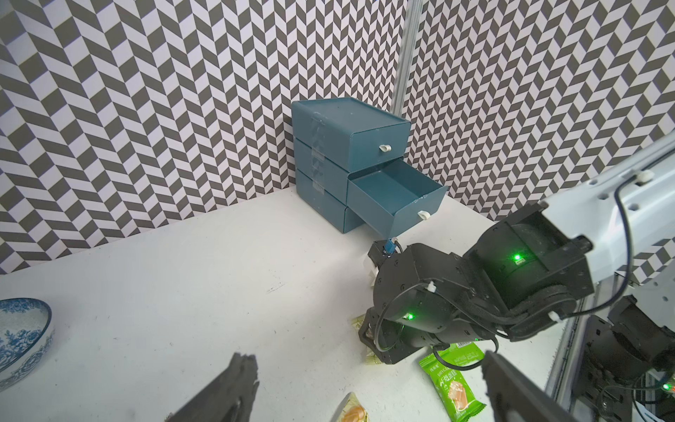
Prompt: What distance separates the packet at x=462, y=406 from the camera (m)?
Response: 0.320

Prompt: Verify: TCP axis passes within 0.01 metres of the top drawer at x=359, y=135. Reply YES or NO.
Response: NO

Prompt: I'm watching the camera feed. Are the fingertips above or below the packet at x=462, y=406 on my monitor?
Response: above

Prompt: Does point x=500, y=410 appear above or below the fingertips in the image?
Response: below

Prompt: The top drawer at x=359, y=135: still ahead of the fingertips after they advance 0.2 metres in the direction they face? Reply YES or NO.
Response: YES

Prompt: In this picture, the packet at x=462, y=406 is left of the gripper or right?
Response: right

